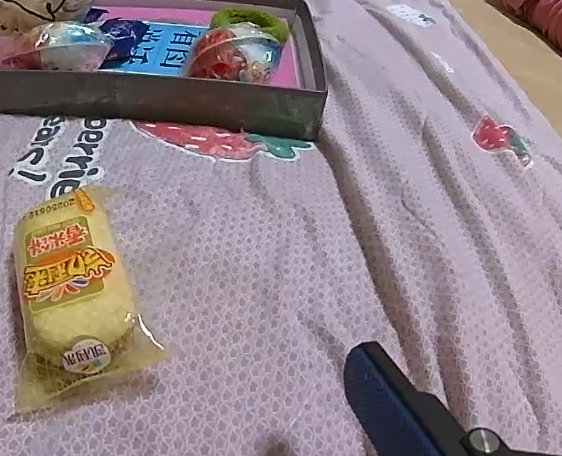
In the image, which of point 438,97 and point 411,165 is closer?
point 411,165

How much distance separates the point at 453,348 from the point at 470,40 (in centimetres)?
48.0

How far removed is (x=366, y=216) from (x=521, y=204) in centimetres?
12.8

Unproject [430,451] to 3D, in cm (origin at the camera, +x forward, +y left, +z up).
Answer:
(7.6, -3.2, -4.2)

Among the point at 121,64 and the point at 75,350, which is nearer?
the point at 75,350

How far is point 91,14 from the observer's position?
14.59 inches

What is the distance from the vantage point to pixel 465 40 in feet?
1.700

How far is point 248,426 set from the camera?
0.142 meters

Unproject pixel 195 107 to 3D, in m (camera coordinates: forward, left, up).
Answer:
(0.284, 0.054, 0.080)

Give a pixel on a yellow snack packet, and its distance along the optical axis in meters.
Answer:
[75,292], 0.136 meters

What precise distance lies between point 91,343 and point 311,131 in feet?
0.707

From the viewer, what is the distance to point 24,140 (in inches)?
9.78

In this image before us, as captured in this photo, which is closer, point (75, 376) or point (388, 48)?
point (75, 376)

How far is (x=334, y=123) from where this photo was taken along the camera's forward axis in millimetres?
304

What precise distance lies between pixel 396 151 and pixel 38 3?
0.286 m

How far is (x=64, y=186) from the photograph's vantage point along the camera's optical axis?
21.9cm

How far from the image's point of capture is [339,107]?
32.3 cm

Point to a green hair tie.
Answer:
(265, 24)

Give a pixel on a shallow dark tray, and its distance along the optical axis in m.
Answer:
[122, 100], 0.277 m

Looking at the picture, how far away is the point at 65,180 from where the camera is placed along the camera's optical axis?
224 millimetres
